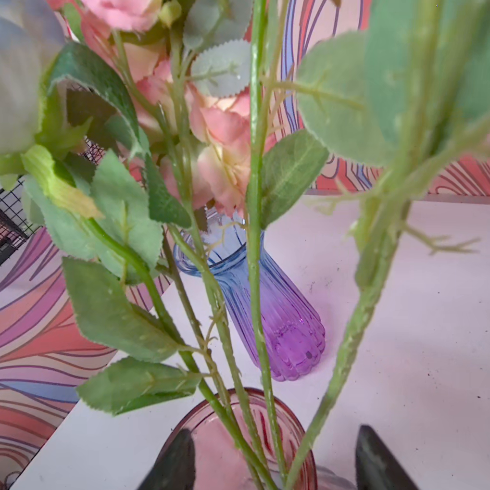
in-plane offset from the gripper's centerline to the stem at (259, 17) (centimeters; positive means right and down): [-0.1, -10.8]
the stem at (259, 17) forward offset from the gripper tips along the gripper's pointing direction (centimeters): 7.4
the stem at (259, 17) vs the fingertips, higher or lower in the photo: higher
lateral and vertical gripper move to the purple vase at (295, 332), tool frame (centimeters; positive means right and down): [3.4, 15.2]
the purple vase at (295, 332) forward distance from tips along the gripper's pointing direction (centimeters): 23.9
